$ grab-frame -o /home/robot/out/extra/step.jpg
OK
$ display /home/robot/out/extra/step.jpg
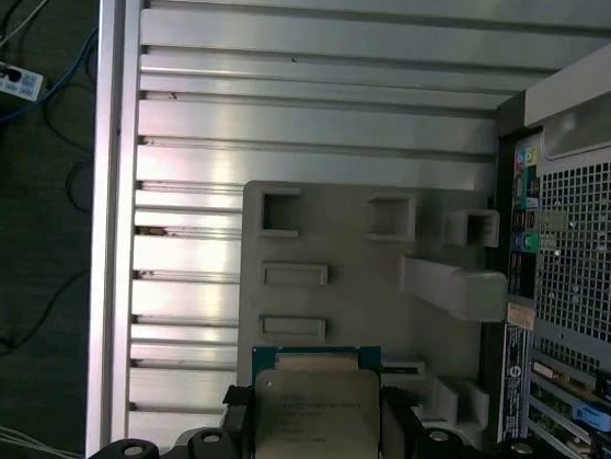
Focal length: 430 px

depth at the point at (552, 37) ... 40.0 centimeters
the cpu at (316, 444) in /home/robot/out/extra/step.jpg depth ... 14.2 centimeters
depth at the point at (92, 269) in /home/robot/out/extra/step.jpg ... 37.4 centimeters
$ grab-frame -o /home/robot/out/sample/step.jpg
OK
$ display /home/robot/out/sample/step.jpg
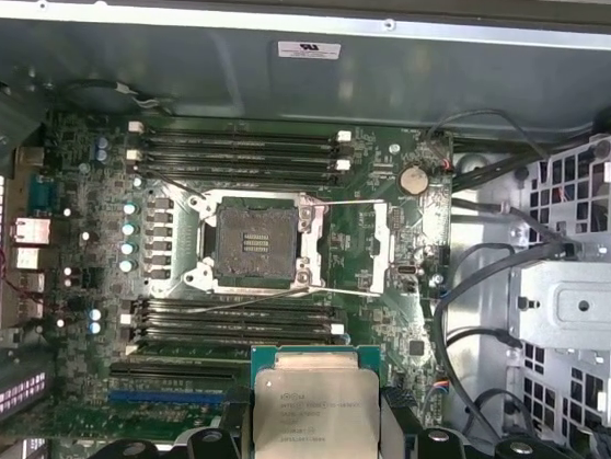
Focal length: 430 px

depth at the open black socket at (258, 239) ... 31.6 centimeters
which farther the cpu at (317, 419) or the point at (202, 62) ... The point at (202, 62)
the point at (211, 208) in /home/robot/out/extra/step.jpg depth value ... 38.2 centimeters
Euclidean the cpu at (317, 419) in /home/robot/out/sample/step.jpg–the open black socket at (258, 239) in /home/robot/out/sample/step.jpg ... 18.6 centimeters
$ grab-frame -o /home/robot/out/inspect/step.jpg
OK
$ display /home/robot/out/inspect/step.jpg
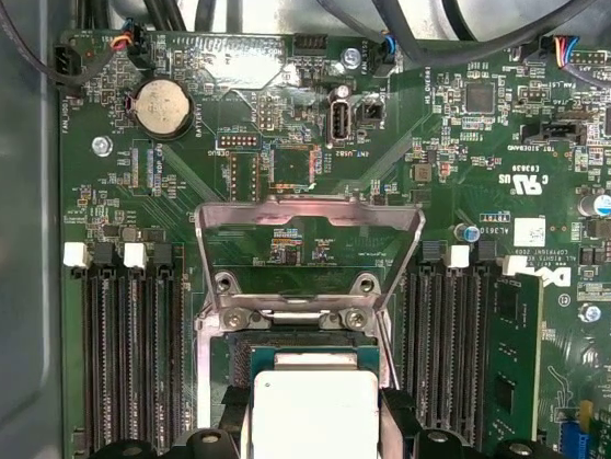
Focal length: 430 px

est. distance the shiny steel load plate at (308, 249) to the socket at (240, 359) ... 4.9 centimeters
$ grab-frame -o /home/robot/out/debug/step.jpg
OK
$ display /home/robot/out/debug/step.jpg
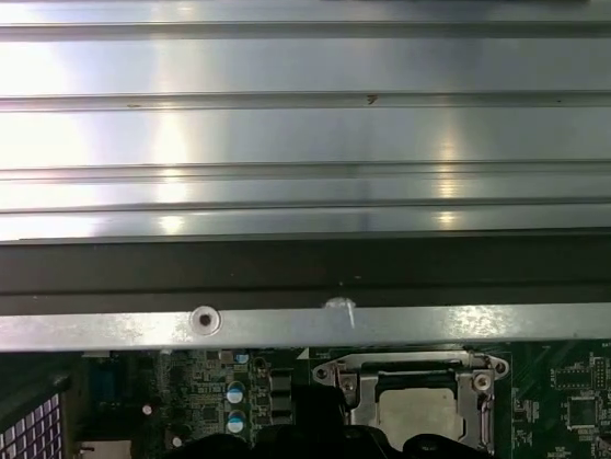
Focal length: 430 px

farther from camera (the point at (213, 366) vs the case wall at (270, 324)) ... The point at (213, 366)
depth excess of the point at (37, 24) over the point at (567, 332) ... 16.1 centimeters
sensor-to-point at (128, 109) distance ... 24.7 centimeters
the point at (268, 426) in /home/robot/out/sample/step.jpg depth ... 14.2 centimeters
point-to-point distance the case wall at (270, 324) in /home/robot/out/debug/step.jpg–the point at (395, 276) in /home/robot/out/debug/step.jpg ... 2.3 centimeters
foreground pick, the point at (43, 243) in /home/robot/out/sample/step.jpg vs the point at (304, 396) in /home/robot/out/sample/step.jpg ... The point at (304, 396) in /home/robot/out/sample/step.jpg
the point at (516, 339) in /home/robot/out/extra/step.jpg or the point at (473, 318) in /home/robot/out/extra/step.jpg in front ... The point at (473, 318) in /home/robot/out/extra/step.jpg
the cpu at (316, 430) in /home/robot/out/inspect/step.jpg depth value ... 14.0 centimeters
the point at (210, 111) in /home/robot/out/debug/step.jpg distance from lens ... 25.0 centimeters
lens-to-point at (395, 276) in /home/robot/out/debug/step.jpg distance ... 7.5 centimeters
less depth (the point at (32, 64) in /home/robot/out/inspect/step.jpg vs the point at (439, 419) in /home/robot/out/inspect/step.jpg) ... The point at (32, 64) in /home/robot/out/inspect/step.jpg
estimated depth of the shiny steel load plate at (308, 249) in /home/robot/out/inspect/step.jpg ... 17.2 centimeters
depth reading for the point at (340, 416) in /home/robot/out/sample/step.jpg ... 14.3 centimeters
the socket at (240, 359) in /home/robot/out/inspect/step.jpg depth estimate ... 15.4 centimeters
